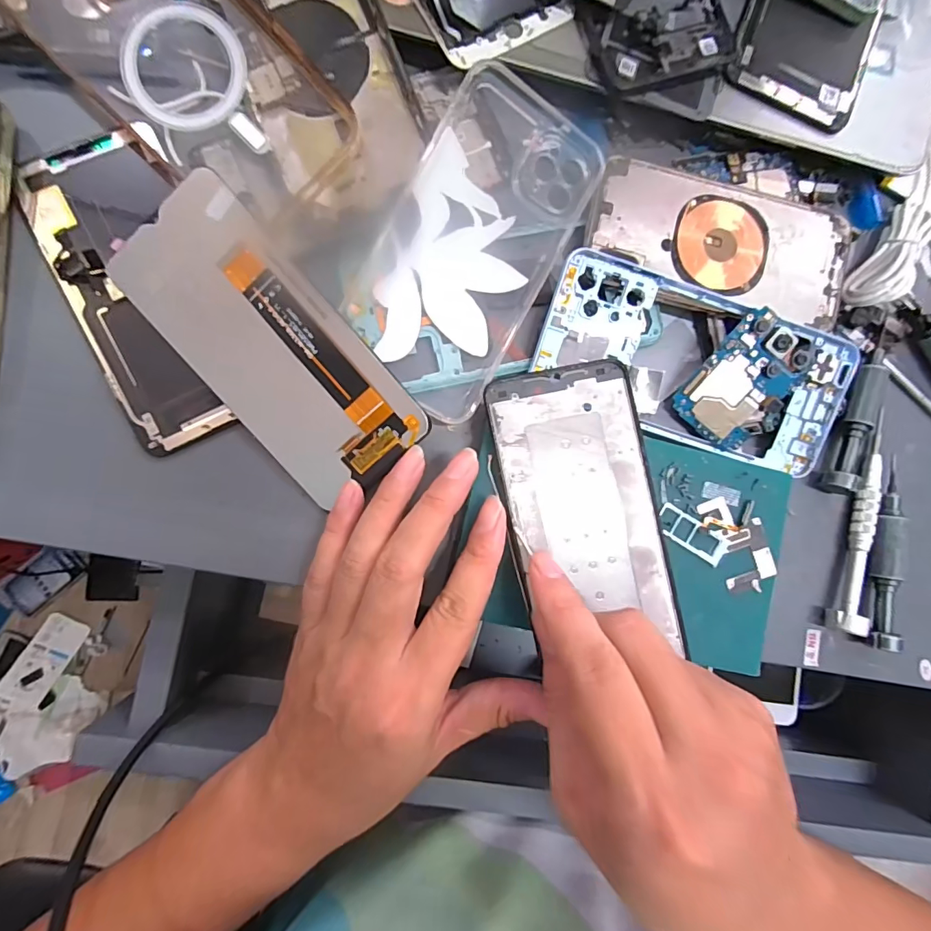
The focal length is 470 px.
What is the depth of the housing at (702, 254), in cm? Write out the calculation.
Endpoints: (594, 206), (843, 275)
Actual size ≈ 13.6 cm
Size in the image = √((843 − 594)² + (275 − 206)²) = 258 px
Distance from the camera = focal length × actual size ÷ size in the image = 470 × 13.6 ÷ 258 = 24.8 cm
